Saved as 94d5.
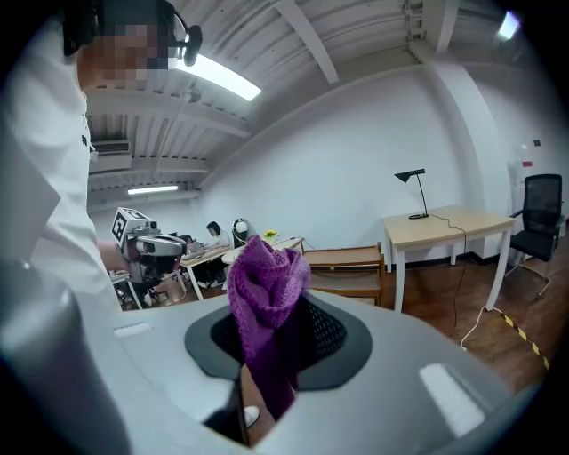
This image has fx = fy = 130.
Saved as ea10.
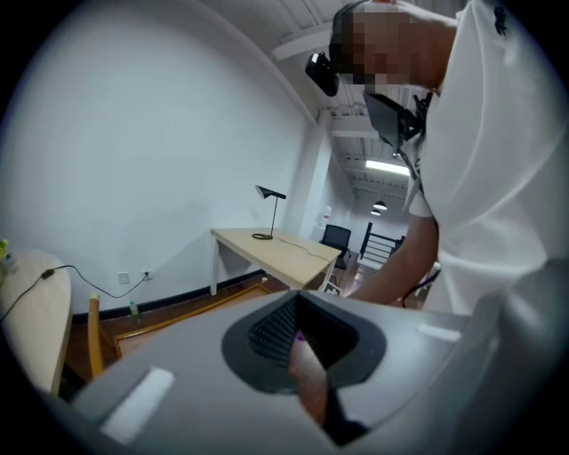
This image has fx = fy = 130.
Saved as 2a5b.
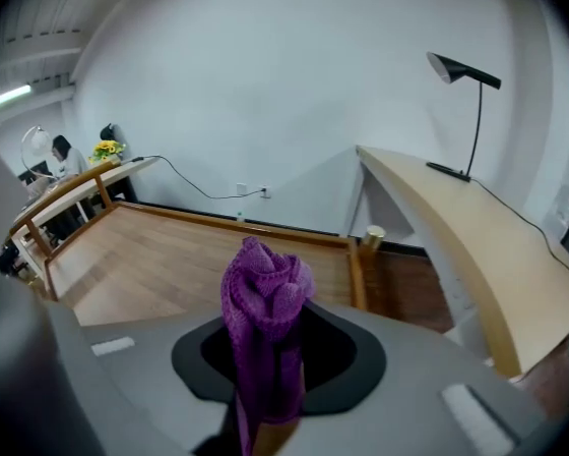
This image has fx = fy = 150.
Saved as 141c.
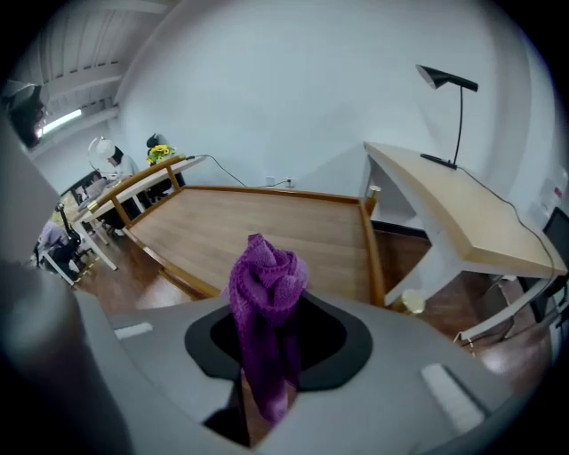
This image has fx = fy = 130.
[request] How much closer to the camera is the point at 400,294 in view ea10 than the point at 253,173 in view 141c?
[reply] 0.94m
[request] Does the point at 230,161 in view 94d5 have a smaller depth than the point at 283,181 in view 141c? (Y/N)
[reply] N
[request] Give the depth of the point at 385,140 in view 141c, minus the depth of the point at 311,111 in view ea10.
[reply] -0.97m
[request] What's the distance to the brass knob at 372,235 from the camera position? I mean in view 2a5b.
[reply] 0.17m
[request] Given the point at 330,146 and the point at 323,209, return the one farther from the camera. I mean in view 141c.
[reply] the point at 330,146
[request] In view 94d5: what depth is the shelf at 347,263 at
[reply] 0.79m
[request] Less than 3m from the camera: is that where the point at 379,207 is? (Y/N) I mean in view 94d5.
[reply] Y
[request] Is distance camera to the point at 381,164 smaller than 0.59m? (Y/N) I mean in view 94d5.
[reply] N
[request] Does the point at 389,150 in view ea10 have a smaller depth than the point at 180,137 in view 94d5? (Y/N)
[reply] N
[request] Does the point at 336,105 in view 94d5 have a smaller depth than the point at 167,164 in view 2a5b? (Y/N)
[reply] N
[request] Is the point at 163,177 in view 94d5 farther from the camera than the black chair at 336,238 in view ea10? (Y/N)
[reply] Y
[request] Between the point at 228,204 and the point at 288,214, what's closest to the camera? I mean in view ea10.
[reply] the point at 228,204
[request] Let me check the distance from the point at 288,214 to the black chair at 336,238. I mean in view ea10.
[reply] 0.94m
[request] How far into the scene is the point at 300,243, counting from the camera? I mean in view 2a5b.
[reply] 0.23m
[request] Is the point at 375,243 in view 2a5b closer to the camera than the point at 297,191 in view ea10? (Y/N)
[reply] Y
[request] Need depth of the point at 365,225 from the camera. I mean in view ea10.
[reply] 4.83m
